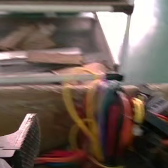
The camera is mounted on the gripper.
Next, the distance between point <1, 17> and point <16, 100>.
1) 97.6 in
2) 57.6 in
2
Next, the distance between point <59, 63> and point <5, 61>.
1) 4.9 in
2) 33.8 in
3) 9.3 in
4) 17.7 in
3
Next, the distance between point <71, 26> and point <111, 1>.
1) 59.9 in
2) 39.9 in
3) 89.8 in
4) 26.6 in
4
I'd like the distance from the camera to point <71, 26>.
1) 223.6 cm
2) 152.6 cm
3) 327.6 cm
2
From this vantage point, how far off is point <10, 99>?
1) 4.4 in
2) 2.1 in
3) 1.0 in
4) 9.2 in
4
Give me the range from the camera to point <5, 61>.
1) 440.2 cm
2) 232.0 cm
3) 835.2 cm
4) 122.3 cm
4
